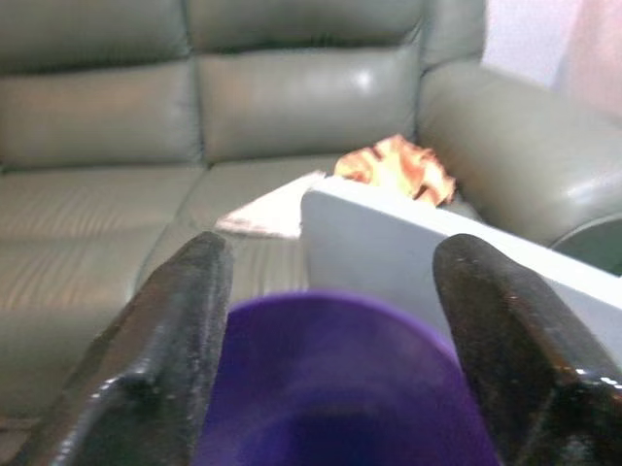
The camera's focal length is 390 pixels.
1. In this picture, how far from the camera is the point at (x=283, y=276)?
62.3cm
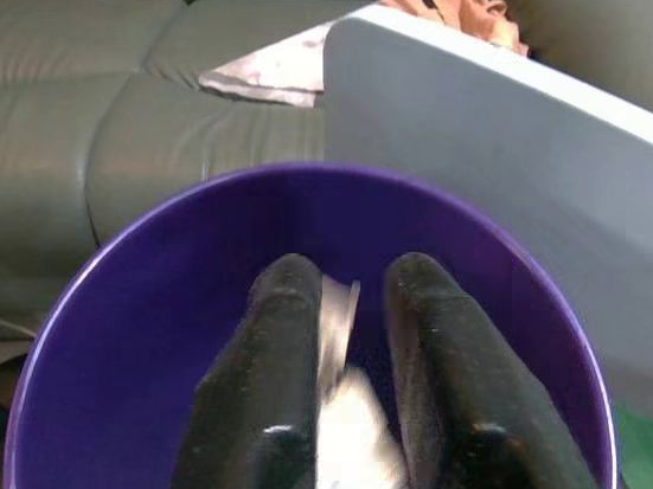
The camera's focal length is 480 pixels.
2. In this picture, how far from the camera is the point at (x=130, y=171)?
55.6cm
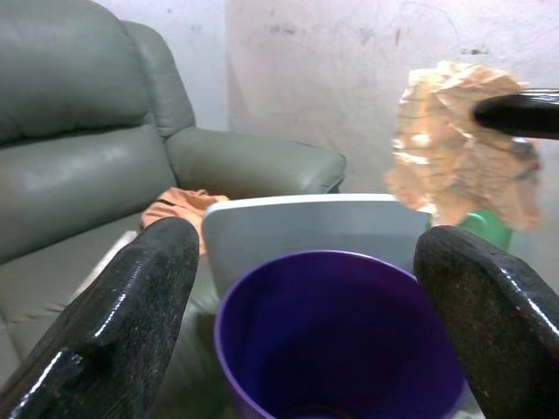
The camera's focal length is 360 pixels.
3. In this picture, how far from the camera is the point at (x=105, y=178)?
94.8cm
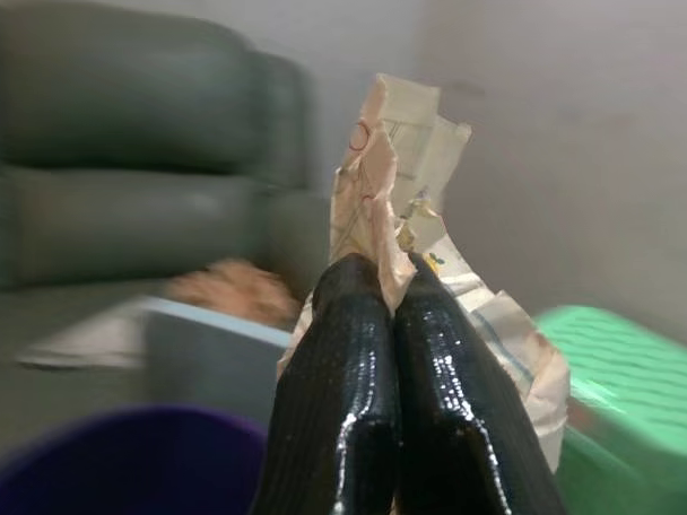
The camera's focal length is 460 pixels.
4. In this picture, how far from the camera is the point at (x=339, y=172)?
11.4cm
